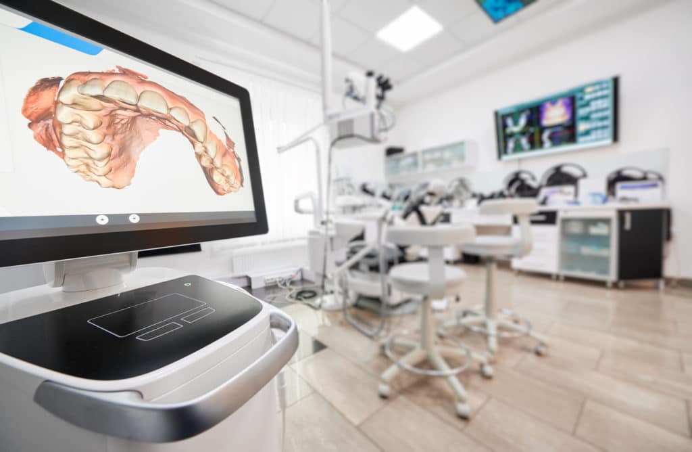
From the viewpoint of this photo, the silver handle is 34 cm away.
